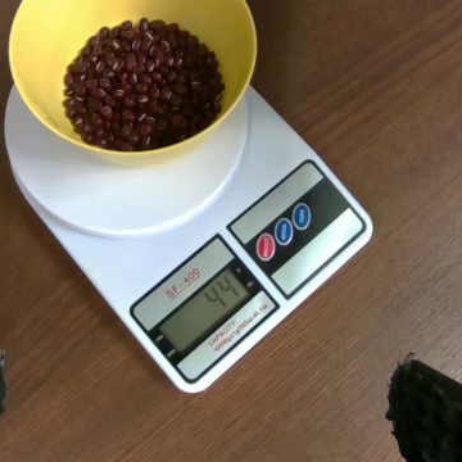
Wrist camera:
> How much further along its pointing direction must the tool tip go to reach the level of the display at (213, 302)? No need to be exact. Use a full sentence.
Measured along the approach axis, the fingertips are short of the display at (213, 302) by 126 mm.
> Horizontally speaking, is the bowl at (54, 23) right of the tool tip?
No.
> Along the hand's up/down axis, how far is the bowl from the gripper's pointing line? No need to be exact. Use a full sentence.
From the hand camera's perspective, the bowl is offset from the gripper centerline by 75 mm up.
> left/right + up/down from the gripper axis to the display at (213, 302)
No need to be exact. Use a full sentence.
The in-plane displacement from the gripper axis to the display at (213, 302) amounts to 6 mm right and 69 mm down.
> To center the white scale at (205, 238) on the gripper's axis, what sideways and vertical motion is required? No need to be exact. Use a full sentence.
The alignment correction needed for the white scale at (205, 238) in gripper coordinates is 1 mm right and 38 mm down.
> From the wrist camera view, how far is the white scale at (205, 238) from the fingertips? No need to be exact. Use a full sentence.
Distance from the claw tips to the white scale is estimated at 151 mm.
